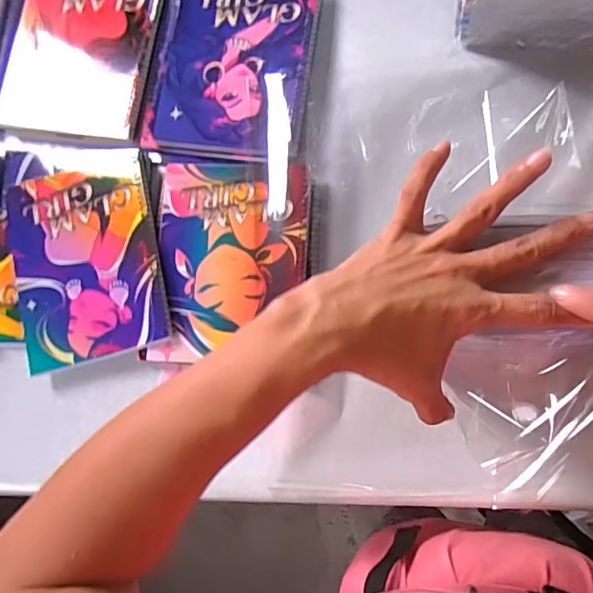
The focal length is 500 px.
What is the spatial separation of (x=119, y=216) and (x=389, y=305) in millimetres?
371

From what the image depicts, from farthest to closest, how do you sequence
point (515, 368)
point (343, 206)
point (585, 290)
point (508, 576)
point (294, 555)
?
point (294, 555) → point (343, 206) → point (515, 368) → point (508, 576) → point (585, 290)

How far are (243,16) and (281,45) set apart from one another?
54 mm

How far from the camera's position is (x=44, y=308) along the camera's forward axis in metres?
0.536

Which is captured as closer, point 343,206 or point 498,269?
point 498,269

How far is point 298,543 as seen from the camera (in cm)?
120.5

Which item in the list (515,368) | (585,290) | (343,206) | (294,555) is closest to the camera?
(585,290)

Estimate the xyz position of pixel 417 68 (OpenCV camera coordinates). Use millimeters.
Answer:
(130, -236, 515)

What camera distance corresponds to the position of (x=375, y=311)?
240 mm

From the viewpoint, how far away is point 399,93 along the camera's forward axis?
517mm

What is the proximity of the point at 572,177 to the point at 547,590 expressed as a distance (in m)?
0.370

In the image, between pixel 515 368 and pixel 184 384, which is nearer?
pixel 184 384

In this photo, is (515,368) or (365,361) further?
(515,368)

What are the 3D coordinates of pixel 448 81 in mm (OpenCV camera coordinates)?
(160, -221, 504)

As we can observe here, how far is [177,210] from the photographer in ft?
1.721

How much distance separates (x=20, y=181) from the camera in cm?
56.6

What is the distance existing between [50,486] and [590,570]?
388 mm

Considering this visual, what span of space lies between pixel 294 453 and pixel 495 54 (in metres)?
0.447

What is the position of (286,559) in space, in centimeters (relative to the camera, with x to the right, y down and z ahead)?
(-1.7, 65.5, 121.4)

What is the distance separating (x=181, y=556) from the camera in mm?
1240

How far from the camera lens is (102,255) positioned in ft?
1.745

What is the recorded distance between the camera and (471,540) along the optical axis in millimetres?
411

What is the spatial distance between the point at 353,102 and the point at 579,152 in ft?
0.767
